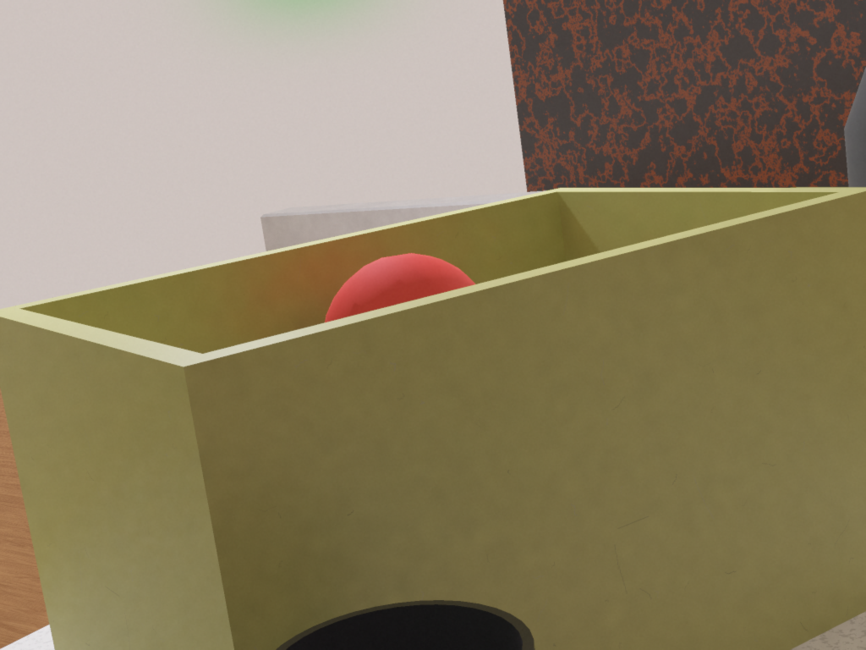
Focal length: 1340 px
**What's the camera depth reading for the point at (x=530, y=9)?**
586.2 cm or so.

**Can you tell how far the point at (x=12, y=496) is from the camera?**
I'd estimate 380.5 cm.

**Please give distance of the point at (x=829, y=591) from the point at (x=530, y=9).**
553.5 cm or so.

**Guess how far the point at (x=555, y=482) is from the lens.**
45.3 cm from the camera.

